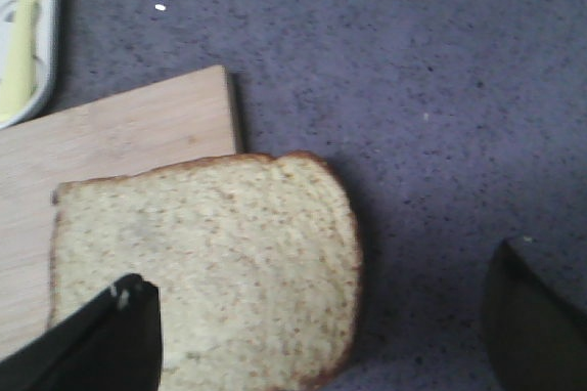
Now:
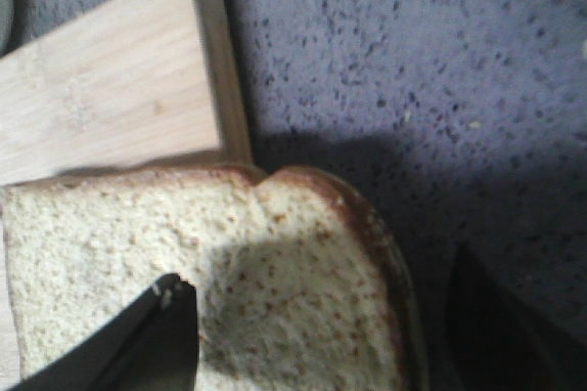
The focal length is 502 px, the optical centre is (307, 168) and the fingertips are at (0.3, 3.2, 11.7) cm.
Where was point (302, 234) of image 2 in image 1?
[302, 182]
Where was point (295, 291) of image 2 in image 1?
[297, 211]
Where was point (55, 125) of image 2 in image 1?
[96, 155]
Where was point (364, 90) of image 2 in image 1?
[319, 137]
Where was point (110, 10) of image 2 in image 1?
[160, 86]
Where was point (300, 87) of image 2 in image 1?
[279, 136]
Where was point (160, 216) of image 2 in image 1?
[208, 183]
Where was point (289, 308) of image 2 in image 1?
[294, 220]
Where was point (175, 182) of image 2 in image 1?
[222, 163]
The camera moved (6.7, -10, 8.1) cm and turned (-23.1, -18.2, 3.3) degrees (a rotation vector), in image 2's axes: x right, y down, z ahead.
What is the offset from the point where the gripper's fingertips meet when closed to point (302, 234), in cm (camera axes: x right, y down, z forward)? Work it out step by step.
Same point in image 1: (302, 182)
Lens distortion: small
Corrected for the turn = (302, 182) rotated by (23.1, 18.2, -3.3) degrees = (469, -41)
Parallax in y = -41 − 234 = -275 px
Pixels from centre = -41 − 168 = -209 px
Depth = (focal length × move down − pixels from centre × move ahead) / parallax = (502 × (-10) − (-209) × 8.1) / (-275) = (-5020 − (-1692.9)) / (-275) = -3327.1 / (-275) = 12.1 cm
Right of the camera = (x − centre x) × depth / focal length = (302 − 307) × 12.1 / 502 = -0.1 cm
Down from the camera = (y − centre y) × depth / focal length = (234 − 168) × 12.1 / 502 = 1.6 cm
Offset = (right, down, depth) − fingertips = (-0.1, 1.6, 12.1) − (0.3, 3.2, 11.7) = (-0.4, -1.6, 0.4) cm
Would closing now pinch that exact spot? maybe
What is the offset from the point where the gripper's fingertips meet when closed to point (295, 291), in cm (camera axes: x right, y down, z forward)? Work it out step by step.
Same point in image 1: (297, 211)
Lens distortion: small
Corrected for the turn = (297, 211) rotated by (23.1, 18.2, -3.3) degrees = (463, -6)
Parallax in y = -6 − 291 = -297 px
Pixels from centre = -6 − 168 = -174 px
Depth = (focal length × move down − pixels from centre × move ahead) / parallax = (502 × (-10) − (-174) × 8.1) / (-297) = (-5020 − (-1409.4)) / (-297) = -3610.6 / (-297) = 12.2 cm
Right of the camera = (x − centre x) × depth / focal length = (295 − 307) × 12.2 / 502 = -0.3 cm
Down from the camera = (y − centre y) × depth / focal length = (291 − 168) × 12.2 / 502 = 3.0 cm
Offset = (right, down, depth) − fingertips = (-0.3, 3.0, 12.2) − (0.3, 3.2, 11.7) = (-0.6, -0.2, 0.5) cm
Would closing now pinch that exact spot? maybe
